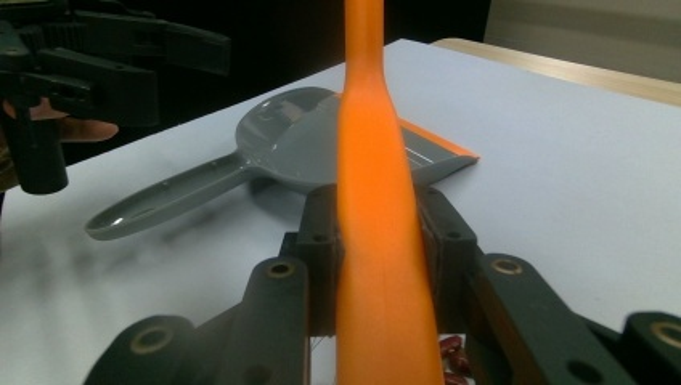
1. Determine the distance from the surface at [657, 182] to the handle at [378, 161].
9.4 in
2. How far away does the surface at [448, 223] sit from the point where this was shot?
3.2 in
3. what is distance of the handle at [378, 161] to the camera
3.7 in
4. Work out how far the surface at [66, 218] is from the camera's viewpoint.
10.9 in
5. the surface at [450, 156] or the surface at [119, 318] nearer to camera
The surface at [119, 318]
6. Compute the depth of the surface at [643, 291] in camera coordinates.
6.8 in
